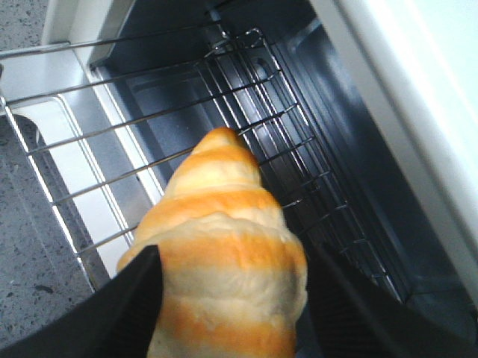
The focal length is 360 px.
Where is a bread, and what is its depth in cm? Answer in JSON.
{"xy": [234, 268], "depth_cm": 13.0}
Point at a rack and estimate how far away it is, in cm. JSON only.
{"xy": [252, 97], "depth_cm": 29.3}
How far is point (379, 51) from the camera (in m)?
0.083
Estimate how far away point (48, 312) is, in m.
0.204
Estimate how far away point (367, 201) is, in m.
0.327
